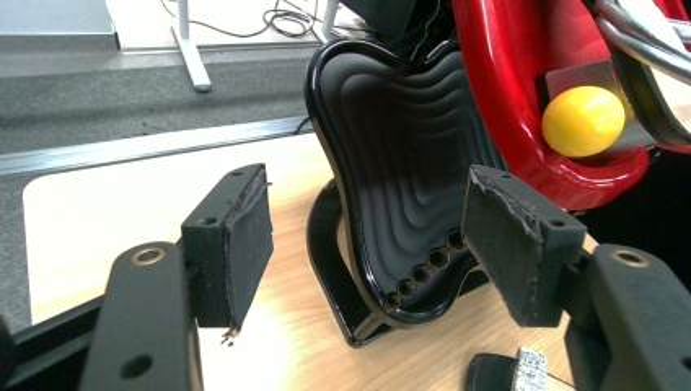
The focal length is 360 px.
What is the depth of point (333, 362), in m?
0.391
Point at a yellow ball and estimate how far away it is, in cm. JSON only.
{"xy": [584, 118], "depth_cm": 14.9}
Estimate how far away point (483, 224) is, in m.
0.098
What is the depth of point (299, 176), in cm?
53.3
